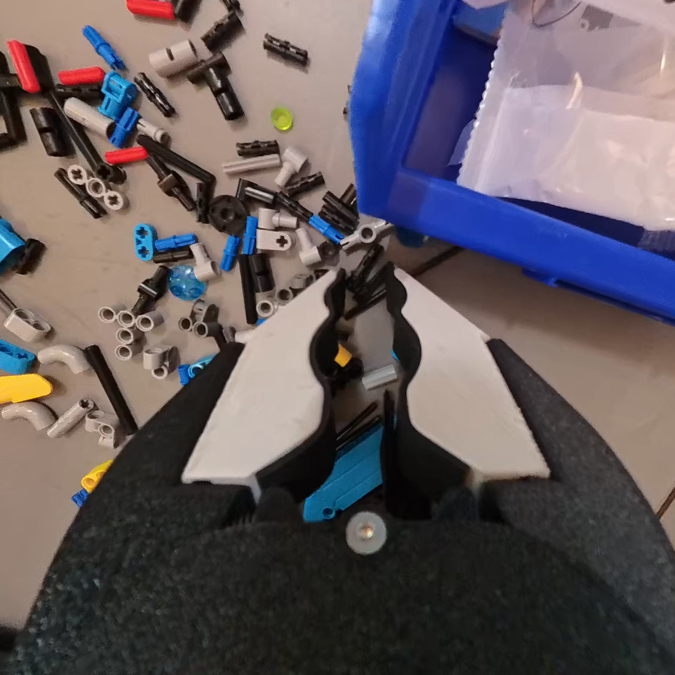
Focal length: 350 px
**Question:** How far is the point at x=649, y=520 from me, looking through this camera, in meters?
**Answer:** roughly 0.055m

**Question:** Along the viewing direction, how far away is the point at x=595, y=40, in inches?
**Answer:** roughly 3.8in

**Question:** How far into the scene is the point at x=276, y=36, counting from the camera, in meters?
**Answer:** roughly 0.127m

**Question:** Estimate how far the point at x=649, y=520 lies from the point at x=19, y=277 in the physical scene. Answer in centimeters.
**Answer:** roughly 22.7cm

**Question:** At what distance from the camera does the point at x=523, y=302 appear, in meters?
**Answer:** roughly 0.153m

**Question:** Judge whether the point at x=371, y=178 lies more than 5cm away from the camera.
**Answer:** yes

